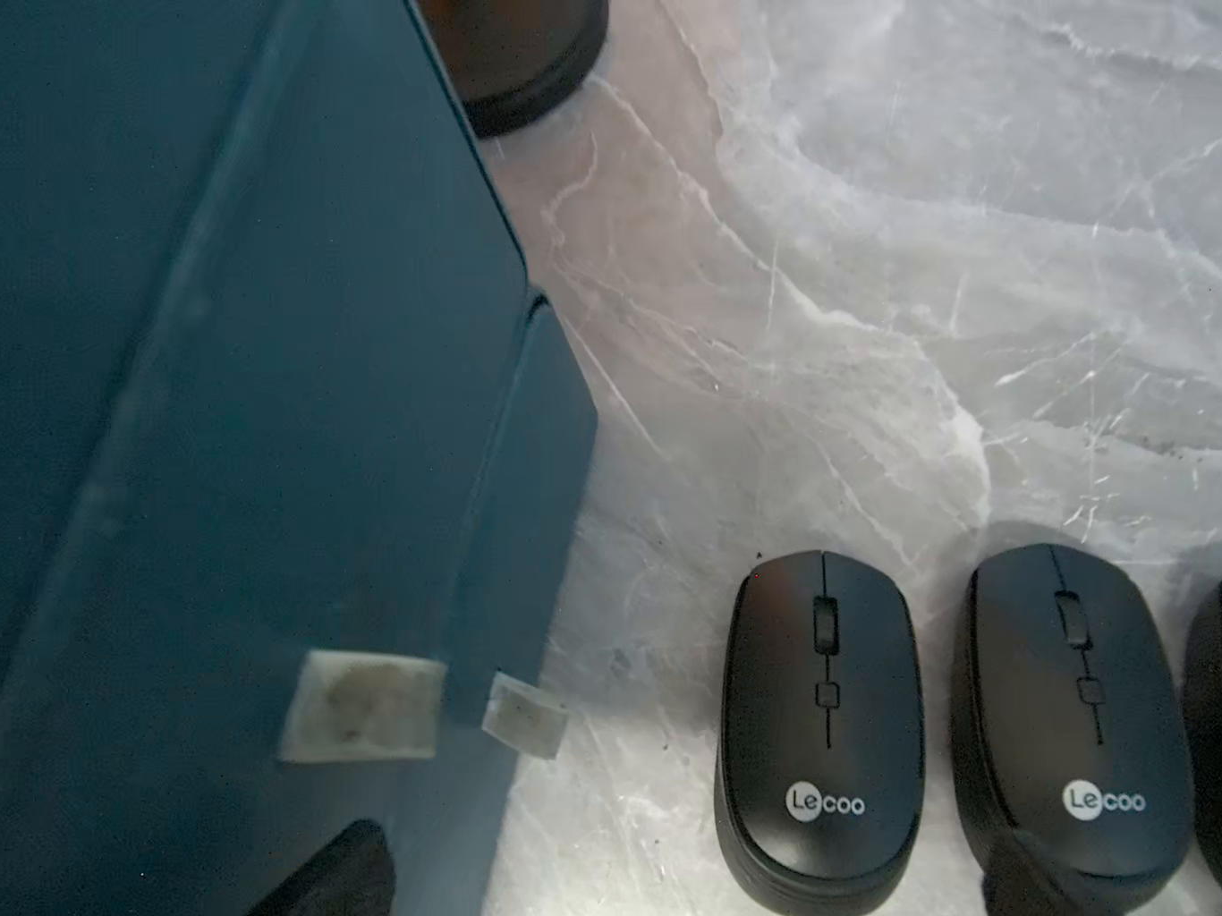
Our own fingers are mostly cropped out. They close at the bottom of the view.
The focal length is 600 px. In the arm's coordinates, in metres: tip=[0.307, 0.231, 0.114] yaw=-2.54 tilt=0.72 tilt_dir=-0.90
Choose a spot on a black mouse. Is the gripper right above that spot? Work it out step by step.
Black mouse: pixel (816, 788)
Spot straight below the gripper: (714, 788)
Offset right in the image ~ 0.028 m
Offset up in the image ~ 0.002 m
Image right, in the arm's axes = (cos(yaw), sin(yaw)) = (cos(-2.54), sin(-2.54)) = (-0.824, -0.566)
Image up, in the arm's axes = (-sin(yaw), cos(yaw)) = (0.566, -0.824)
Move = offset right * image right + offset up * image up = 0.028 * (-0.824, -0.566) + 0.002 * (0.566, -0.824) = (-0.022, -0.017) m
Goal = tip + move = (0.307, 0.231) + (-0.022, -0.017) = (0.285, 0.214) m
Length of the move = sqrt((-0.022)**2 + (-0.017)**2) = 0.028 m
Lined up (within 0.02 m)? 0.028 >= 0.02, so no
